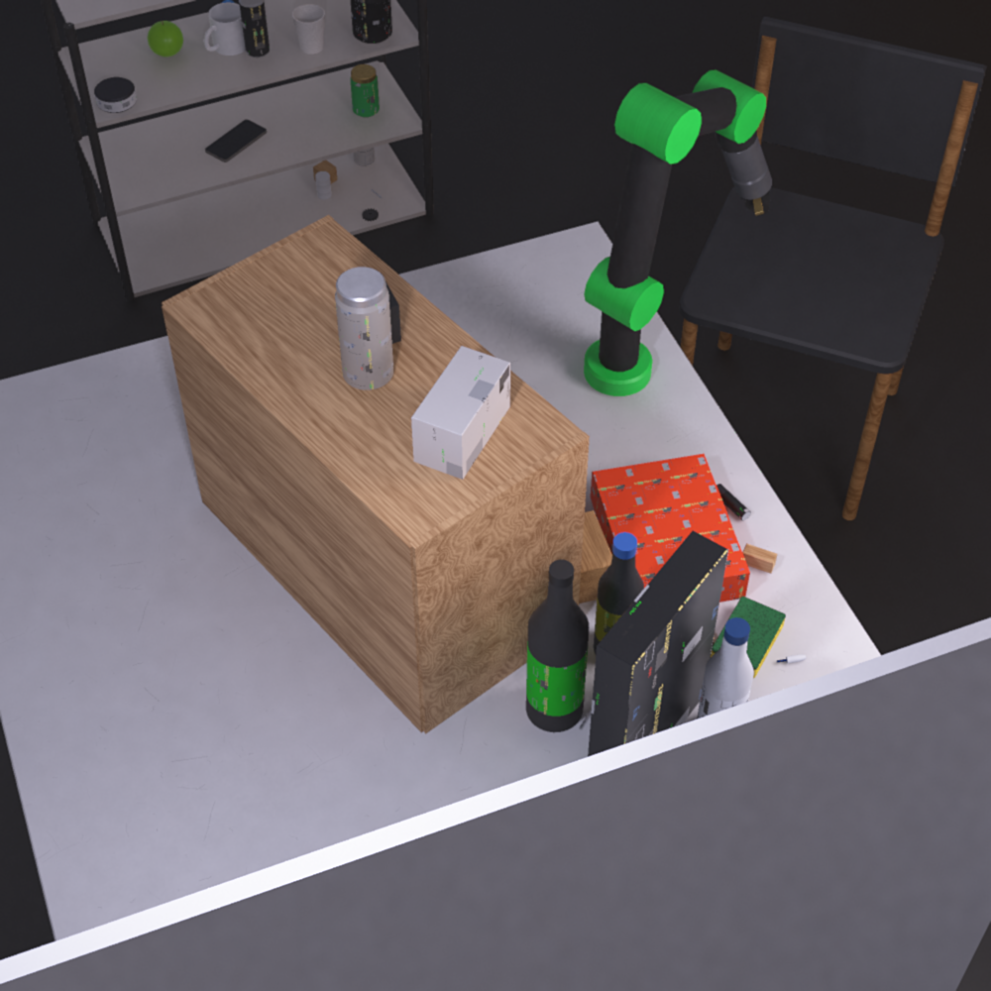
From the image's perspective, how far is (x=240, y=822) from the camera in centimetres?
213.3

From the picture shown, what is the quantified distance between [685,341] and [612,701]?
1446mm

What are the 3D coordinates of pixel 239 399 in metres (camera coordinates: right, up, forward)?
(-0.319, 0.119, 2.116)

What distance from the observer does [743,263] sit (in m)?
3.322

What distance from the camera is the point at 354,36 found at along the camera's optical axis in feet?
12.229

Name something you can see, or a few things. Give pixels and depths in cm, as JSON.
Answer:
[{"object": "bottle", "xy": [557, 655], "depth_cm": 208.2}]

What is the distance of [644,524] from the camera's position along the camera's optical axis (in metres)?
2.365

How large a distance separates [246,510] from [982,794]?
40.60 inches

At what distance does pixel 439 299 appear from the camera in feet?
8.991

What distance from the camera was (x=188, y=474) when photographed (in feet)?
8.209

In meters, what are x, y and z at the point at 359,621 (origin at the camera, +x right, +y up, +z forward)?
(-0.175, -0.163, 2.186)

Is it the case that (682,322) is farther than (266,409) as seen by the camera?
Yes

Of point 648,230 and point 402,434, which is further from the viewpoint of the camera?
point 648,230

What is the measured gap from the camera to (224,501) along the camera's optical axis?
2382 mm

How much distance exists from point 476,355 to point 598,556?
42.7 cm

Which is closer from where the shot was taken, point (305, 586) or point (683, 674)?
point (683, 674)

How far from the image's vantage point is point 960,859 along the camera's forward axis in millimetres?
2026

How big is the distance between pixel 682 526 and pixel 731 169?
0.619 m
